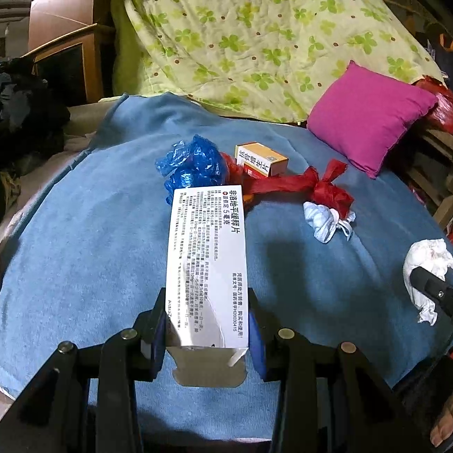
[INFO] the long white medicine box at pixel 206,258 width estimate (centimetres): 4.0
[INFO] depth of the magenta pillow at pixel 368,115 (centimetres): 37.6
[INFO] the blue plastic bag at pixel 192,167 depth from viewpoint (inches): 9.5
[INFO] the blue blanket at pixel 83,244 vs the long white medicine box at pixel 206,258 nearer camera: long white medicine box
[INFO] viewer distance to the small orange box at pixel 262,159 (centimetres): 30.5
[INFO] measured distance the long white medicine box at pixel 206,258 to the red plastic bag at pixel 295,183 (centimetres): 21.5
